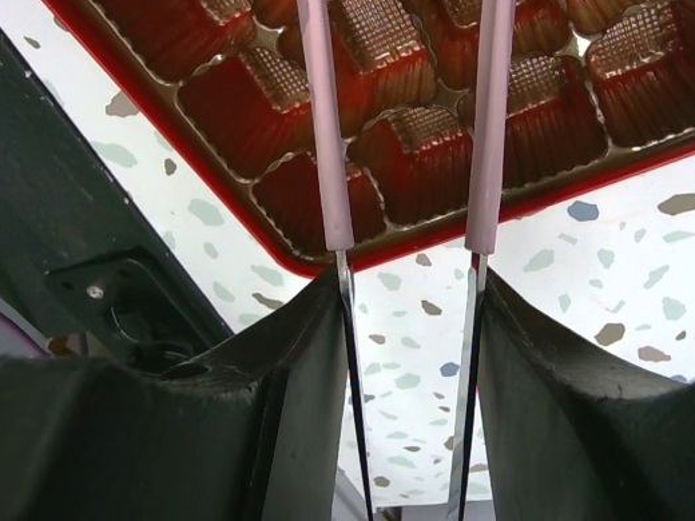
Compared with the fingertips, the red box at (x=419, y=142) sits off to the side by three millimetres right.
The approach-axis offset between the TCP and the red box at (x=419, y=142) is ninety-one millimetres.
